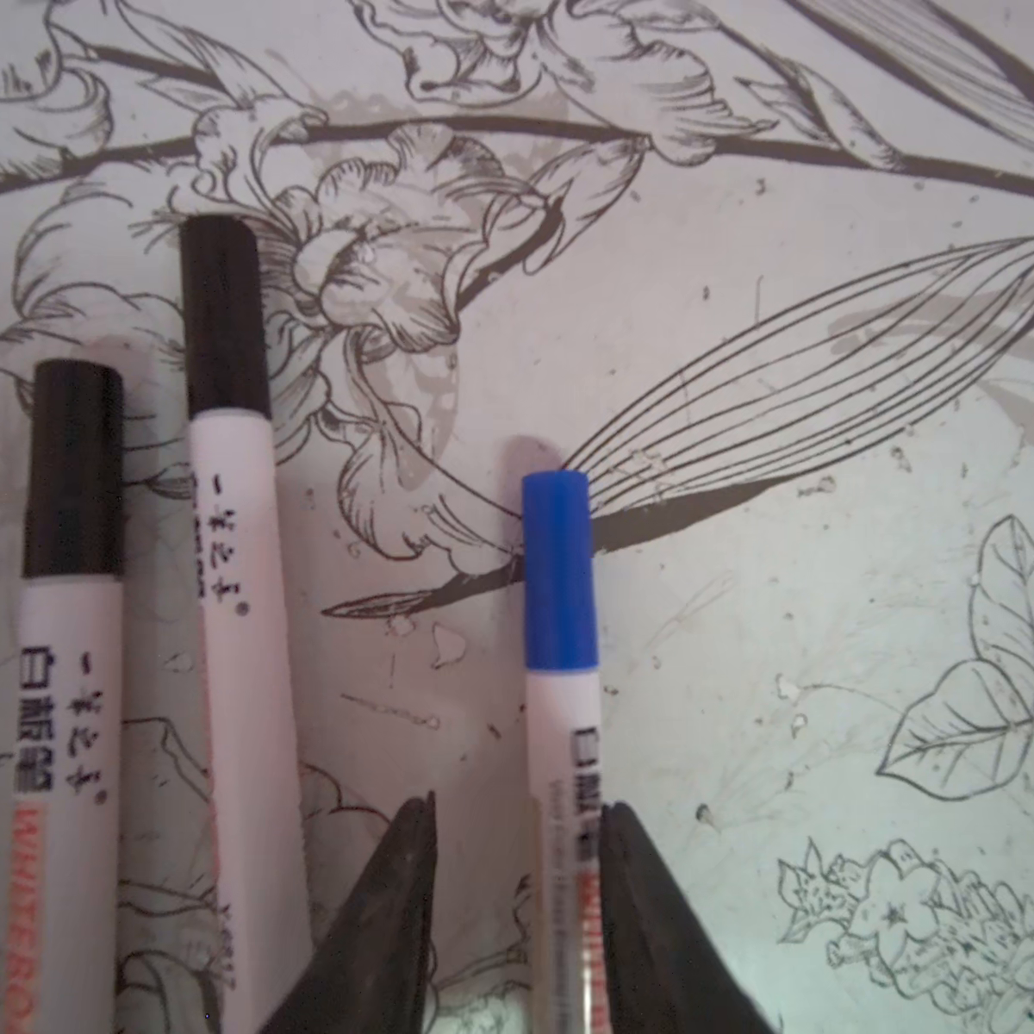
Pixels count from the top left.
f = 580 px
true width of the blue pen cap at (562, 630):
0.5 in.
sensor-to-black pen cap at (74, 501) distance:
3.8 in.
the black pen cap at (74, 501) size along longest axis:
1.3 in.
